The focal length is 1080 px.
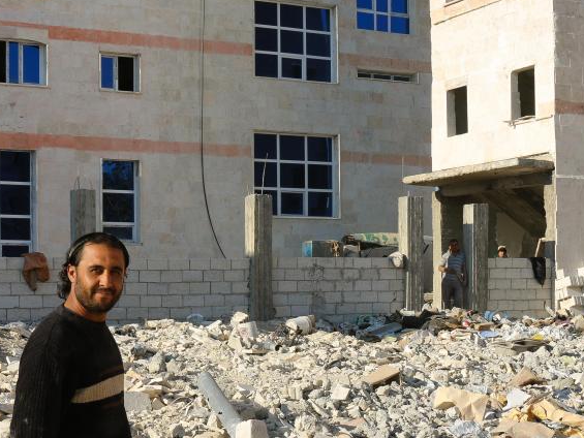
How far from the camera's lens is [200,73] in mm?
26668

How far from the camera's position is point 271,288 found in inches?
724

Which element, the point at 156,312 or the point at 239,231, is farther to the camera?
the point at 239,231

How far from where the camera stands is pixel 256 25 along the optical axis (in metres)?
27.8

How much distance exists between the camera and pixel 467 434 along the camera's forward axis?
12117mm

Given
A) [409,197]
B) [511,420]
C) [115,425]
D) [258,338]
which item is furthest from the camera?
[409,197]

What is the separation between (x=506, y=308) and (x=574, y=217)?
2756 millimetres

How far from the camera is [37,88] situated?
2462 centimetres

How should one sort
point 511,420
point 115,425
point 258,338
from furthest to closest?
point 258,338, point 511,420, point 115,425

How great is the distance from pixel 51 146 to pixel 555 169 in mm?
11134

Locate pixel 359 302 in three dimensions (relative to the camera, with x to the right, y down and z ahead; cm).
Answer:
(118, 147, 1936)

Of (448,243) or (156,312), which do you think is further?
(448,243)

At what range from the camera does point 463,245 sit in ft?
69.2

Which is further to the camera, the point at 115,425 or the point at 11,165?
the point at 11,165

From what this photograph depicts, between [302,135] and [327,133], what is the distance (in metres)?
0.67

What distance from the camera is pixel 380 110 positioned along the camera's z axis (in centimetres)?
2917

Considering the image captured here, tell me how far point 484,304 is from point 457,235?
397 centimetres

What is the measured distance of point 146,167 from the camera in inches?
1015

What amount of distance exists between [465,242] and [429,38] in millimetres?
11031

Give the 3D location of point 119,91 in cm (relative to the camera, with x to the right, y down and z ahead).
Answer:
(-410, -304, 2558)

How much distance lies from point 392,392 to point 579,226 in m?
10.6

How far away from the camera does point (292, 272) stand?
61.3ft

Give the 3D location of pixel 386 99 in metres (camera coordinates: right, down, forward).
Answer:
(2.51, -3.20, 29.29)
